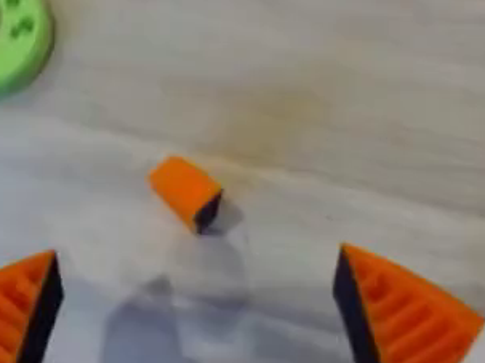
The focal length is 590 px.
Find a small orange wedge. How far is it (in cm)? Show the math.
Position in the image: (186, 191)
Endpoints: (171, 206), (205, 172)
Apparent size = sqrt((205 - 171)^2 + (206 - 172)^2) = 48 px
Actual size ≈ 2.3 cm
Depth = focal length * actual size / apparent size = 590 * 2.3 / 48 = 28.3 cm
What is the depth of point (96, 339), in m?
0.351
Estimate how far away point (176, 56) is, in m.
0.367
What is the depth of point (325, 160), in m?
0.358
